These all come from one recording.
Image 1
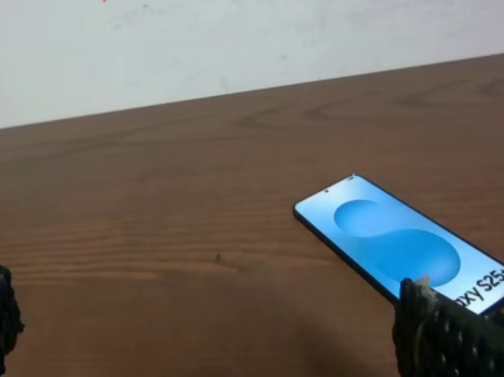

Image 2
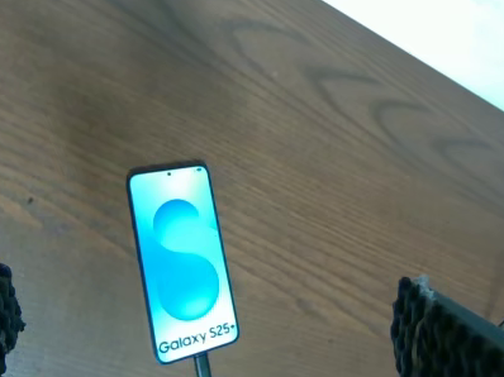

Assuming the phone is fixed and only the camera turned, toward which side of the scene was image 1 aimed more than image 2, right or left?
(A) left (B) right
(A) left
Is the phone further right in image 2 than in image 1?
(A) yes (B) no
(B) no
